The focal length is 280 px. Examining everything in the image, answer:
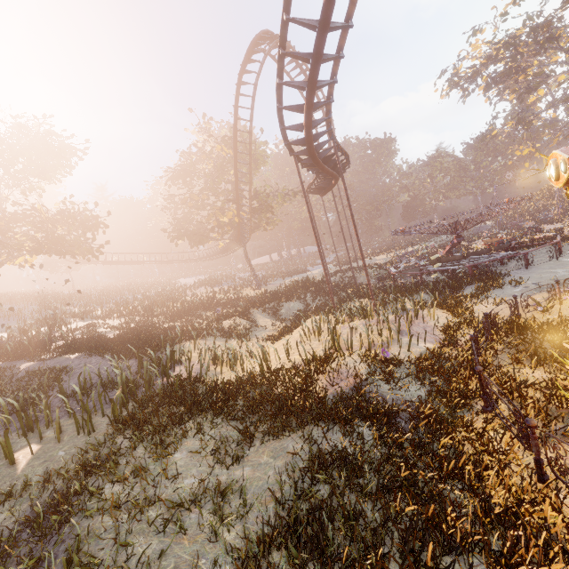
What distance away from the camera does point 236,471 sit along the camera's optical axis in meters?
6.01

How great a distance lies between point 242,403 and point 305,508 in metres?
4.93

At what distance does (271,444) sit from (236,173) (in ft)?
83.8

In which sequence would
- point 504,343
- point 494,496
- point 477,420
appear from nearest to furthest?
1. point 494,496
2. point 477,420
3. point 504,343

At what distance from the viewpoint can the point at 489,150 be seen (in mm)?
62906

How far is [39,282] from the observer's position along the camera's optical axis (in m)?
69.3

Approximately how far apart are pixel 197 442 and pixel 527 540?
6.31 meters

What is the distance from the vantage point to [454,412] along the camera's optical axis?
723cm

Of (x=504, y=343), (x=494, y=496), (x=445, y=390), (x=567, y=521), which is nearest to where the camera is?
(x=567, y=521)

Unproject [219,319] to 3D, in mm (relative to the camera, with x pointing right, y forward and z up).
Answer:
(-4899, 21328, -2633)

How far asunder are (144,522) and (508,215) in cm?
5762

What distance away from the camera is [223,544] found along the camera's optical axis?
167 inches

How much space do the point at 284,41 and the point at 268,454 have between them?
12.5 metres

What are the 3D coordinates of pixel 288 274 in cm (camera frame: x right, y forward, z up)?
(70, 4981, 179)

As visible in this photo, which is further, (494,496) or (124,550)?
(494,496)

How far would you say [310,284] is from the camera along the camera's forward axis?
2822cm

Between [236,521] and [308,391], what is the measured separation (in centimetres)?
419

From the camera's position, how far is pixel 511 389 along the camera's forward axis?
736 cm

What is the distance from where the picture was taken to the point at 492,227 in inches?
1693

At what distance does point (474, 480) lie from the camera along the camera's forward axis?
5.13 meters

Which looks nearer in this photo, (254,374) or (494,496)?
(494,496)

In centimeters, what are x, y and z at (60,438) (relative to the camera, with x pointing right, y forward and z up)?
(-592, 751, -407)

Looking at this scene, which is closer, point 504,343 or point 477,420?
point 477,420
